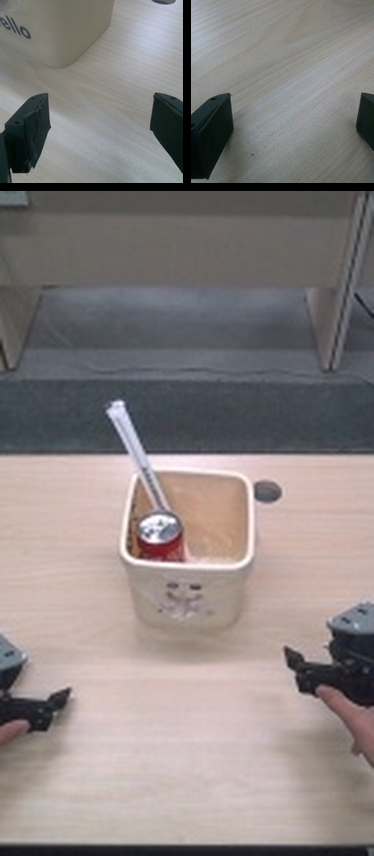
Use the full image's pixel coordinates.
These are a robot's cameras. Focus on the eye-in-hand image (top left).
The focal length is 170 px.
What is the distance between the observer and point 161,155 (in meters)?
0.155

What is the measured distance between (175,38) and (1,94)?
0.250m

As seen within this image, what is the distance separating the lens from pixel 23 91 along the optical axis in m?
0.190

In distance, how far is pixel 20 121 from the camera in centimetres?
6.7

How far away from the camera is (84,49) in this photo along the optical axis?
0.728 ft

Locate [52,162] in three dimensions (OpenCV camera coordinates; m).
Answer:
(-0.036, 0.064, 0.149)

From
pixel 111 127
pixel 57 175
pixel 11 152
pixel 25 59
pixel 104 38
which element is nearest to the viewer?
pixel 11 152

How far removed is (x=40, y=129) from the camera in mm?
81

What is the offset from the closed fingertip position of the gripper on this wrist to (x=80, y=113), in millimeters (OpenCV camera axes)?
(-16, 17, 64)

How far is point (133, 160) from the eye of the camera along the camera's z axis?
0.152 metres

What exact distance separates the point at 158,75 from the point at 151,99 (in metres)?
0.037

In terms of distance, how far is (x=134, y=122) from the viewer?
173 millimetres

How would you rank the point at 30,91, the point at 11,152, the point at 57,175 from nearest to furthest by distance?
1. the point at 11,152
2. the point at 57,175
3. the point at 30,91

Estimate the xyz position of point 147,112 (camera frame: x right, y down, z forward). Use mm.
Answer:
(60, 22, 180)

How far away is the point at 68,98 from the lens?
0.187m

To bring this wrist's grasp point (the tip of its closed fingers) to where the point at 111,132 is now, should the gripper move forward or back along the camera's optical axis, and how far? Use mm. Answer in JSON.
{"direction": "forward", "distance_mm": 53}

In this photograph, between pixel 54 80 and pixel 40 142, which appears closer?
pixel 40 142

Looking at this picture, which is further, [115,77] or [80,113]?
[115,77]

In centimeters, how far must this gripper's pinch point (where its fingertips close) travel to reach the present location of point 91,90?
8.1

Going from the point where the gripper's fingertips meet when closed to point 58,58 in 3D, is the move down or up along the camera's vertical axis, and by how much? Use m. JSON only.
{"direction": "up", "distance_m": 0.045}

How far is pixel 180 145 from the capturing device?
2.96 inches

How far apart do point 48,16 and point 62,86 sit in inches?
3.06

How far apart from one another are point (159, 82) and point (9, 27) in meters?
0.189

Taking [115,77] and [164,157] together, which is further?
[115,77]

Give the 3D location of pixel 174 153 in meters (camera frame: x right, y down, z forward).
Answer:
(0.039, 0.029, 0.079)

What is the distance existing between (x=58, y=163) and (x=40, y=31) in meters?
0.129
